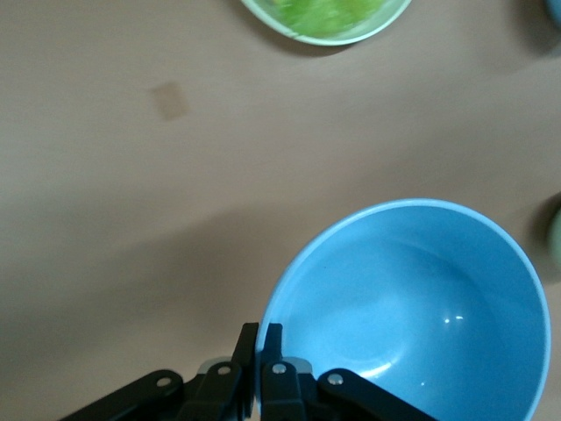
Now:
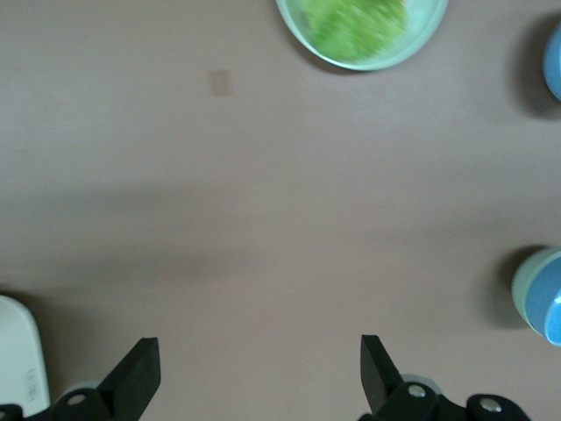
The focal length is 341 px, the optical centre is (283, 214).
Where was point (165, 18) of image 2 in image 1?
[66, 29]
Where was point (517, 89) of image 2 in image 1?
[519, 27]
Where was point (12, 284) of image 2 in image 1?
out of view
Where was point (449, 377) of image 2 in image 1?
hidden
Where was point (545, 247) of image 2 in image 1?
out of view
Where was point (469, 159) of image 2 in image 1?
[483, 121]
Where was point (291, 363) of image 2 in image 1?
hidden
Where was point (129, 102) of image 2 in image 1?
[49, 158]
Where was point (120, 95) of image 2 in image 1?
[33, 151]
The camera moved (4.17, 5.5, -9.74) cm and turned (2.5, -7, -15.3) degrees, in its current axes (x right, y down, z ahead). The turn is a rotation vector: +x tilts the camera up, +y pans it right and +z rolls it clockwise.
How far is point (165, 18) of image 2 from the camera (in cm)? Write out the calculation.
Match in image 1: (66, 29)
Lens distortion: small
With the camera's turn undone = (66, 29) rotated by (-2.5, 7, 15.3) degrees = (173, 16)
Disparity in x = 173 - 165 = 8 px, too small to triangulate
Estimated depth ≈ 39.1 cm
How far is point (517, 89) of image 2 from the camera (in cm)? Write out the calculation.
Match in image 1: (519, 27)
Lens distortion: small
With the camera's turn undone = (519, 27) rotated by (-2.5, 7, 15.3) degrees = (625, 107)
Disparity in x = 625 - 517 = 108 px
Pixels from centre = 625 - 283 = 342 px
Depth = (focal length * move right - pixels from centre * move ahead) / disparity = (341 * 4.17 - 342 * (-9.74)) / 108 = (1421.97 - (-3331.08)) / 108 = 4753.05 / 108 = 44.0 cm
